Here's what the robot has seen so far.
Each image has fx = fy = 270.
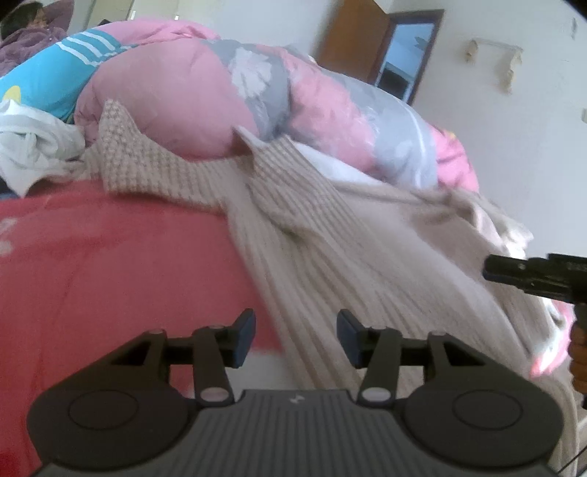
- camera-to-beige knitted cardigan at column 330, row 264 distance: 0.29 m
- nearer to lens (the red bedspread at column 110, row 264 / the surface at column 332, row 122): the red bedspread at column 110, row 264
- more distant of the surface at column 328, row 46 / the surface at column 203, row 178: the surface at column 328, row 46
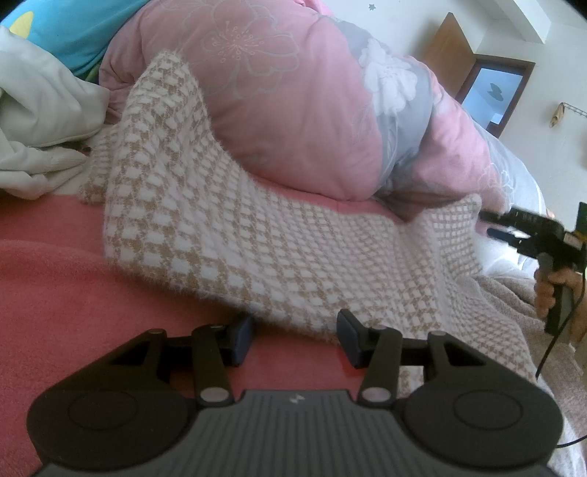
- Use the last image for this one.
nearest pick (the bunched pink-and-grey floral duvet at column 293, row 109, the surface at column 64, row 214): the surface at column 64, row 214
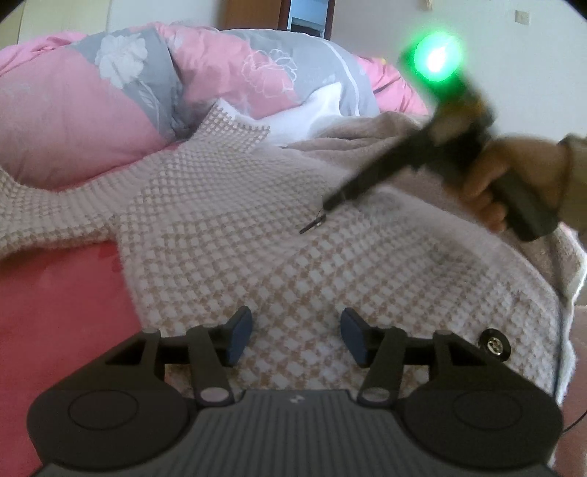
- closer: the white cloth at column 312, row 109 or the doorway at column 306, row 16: the white cloth
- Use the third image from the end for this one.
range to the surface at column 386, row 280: 0.31 m
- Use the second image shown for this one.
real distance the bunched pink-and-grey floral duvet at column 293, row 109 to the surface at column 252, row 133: 0.05 m
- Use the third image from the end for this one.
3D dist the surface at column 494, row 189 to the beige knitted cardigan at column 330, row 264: 1.66 m
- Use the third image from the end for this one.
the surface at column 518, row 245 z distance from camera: 0.59 m
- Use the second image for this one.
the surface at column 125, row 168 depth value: 0.11 m
